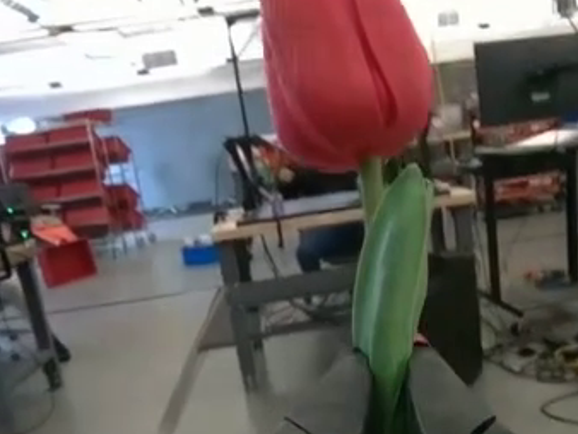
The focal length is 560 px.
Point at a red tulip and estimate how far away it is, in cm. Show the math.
Position in the image: (346, 58)
Opposite edges: (265, 71), (426, 57)
Span in pixels = sqrt((426 - 265)^2 + (71 - 57)^2) = 162 px
Actual span: about 2.9 cm
Depth = focal length * actual span / span in pixels = 560 * 2.9 / 162 = 10.0 cm
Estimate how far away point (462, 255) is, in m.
2.526
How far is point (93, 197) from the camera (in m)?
5.783
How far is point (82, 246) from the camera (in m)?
5.995
